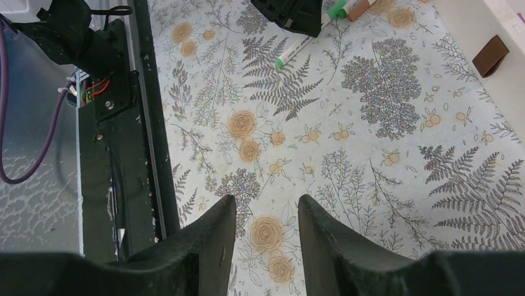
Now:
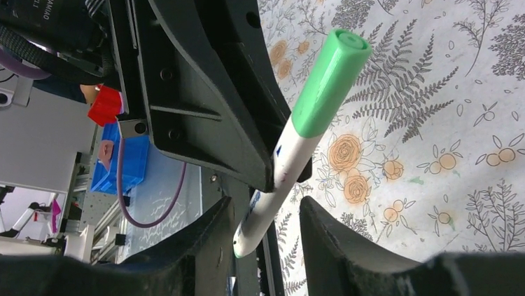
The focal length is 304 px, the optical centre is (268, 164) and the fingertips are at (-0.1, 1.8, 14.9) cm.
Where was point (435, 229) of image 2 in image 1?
[302, 177]
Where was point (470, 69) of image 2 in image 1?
[330, 81]
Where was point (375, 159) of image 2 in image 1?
[265, 130]
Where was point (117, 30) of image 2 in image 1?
out of view
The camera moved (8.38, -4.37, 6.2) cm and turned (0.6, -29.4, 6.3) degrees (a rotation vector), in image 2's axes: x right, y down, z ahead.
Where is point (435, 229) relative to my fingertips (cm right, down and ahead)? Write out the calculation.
In image 1: (302, 177)
Lens distortion: small
With the camera's turn undone = (302, 177) rotated by (-0.6, 29.4, -6.3) degrees = (489, 169)
Parallax in y = 169 - 229 = -60 px
Pixels from centre = 169 - 164 = 5 px
Depth = (focal length * move down - pixels from centre * move ahead) / parallax = (304 * (-4.37) - 5 * 6.2) / (-60) = (-1328.48 - 31) / (-60) = -1359.48 / (-60) = 22.7 cm
Right of the camera = (x - centre x) * depth / focal length = (435 - 268) * 22.7 / 304 = 12.5 cm
Down from the camera = (y - centre y) * depth / focal length = (229 - 164) * 22.7 / 304 = 4.9 cm
From the fingertips = (right, down, depth) - fingertips = (12.5, 4.9, 22.7) - (-0.1, 1.8, 14.9) = (12.6, 3.1, 7.8) cm
Between the fingers? no
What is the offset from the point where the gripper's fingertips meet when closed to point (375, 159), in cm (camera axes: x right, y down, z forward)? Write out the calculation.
In image 1: (265, 130)
Lens distortion: small
With the camera's turn undone = (265, 130) rotated by (-0.6, 29.4, -6.3) degrees = (430, 120)
Parallax in x = 430 - 375 = 55 px
Pixels from centre = 430 - 268 = 162 px
Depth = (focal length * move right - pixels from centre * move ahead) / parallax = (304 * 8.38 - 162 * 6.2) / 55 = (2547.52 - 1004.4) / 55 = 1543.12 / 55 = 28.1 cm
Right of the camera = (x - centre x) * depth / focal length = (375 - 268) * 28.1 / 304 = 9.9 cm
Down from the camera = (y - centre y) * depth / focal length = (159 - 164) * 28.1 / 304 = -0.5 cm
From the fingertips = (right, down, depth) - fingertips = (9.9, -0.5, 28.1) - (-0.1, 1.8, 14.9) = (10.0, -2.3, 13.2) cm
Between the fingers? no
